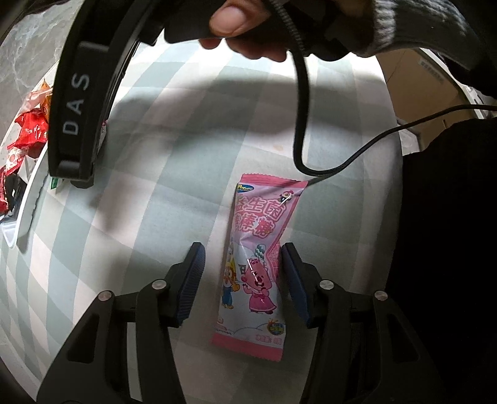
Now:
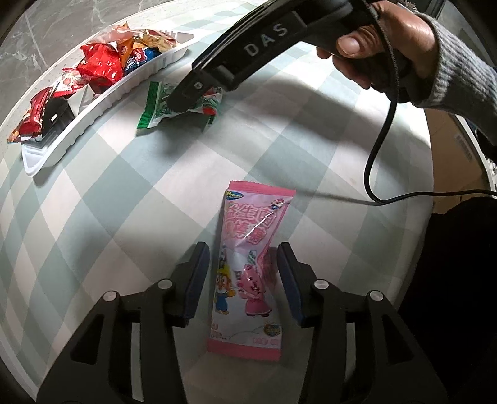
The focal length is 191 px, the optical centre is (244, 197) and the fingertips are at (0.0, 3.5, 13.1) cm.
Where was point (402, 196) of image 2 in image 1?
[362, 149]
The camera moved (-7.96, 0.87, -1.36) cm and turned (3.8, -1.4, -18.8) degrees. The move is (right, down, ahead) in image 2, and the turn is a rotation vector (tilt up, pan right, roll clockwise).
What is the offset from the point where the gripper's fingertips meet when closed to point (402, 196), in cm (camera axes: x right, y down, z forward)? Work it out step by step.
In image 1: (362, 149)
Lens distortion: too large to triangulate
Estimated depth ~ 17.2 cm
Right of the camera ~ 19.2 cm
Down from the camera ~ -0.1 cm
From the fingertips = (right, down, depth) - fingertips = (19.2, -0.1, 17.2) - (0.0, 3.5, 13.1) = (19.2, -3.6, 4.1) cm
Between the fingers? no
